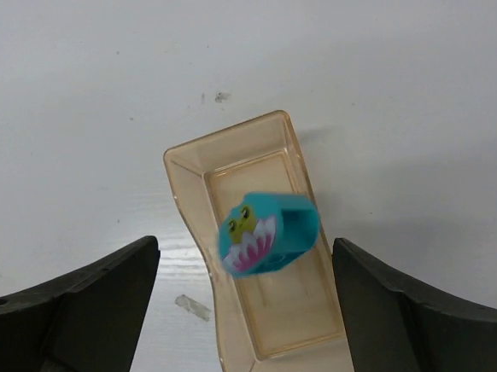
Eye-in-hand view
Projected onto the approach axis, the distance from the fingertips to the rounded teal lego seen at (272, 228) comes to 2.4 cm.
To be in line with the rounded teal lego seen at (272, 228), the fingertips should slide 1.4 cm right.
